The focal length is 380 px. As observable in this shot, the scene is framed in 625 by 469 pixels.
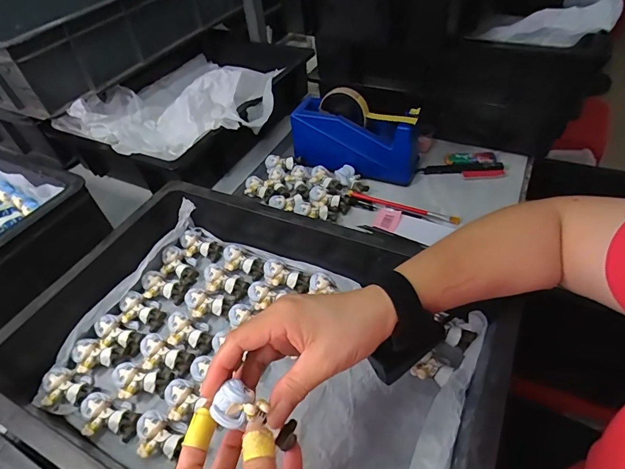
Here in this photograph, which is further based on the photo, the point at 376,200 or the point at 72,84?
the point at 72,84

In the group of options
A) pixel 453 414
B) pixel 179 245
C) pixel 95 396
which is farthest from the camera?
pixel 179 245

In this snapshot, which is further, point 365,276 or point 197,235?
point 197,235

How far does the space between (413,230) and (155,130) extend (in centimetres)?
47.8

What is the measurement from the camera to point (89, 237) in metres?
0.513

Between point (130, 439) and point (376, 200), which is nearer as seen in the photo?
point (130, 439)

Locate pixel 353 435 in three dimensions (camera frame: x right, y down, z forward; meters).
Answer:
(0.039, 0.187, 0.354)

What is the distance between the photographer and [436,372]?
1.206 ft

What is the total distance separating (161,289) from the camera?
47.7 cm

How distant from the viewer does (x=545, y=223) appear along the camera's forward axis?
309 millimetres

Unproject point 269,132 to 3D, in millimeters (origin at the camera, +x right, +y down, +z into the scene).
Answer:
(-87, -207, 772)

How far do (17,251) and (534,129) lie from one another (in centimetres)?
69.7

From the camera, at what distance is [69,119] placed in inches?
24.59

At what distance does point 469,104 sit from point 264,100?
326 millimetres

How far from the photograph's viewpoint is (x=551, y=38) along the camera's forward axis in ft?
1.332

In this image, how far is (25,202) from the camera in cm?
54.0

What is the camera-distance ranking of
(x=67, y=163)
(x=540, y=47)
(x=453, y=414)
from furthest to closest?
(x=67, y=163)
(x=540, y=47)
(x=453, y=414)

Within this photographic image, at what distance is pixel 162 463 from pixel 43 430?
4.09 inches

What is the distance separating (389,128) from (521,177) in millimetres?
199

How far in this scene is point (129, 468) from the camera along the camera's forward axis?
0.344 m

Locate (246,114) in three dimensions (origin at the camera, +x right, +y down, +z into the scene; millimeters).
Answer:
(-107, -195, 620)

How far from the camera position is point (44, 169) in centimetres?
51.3

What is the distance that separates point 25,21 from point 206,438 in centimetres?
100.6
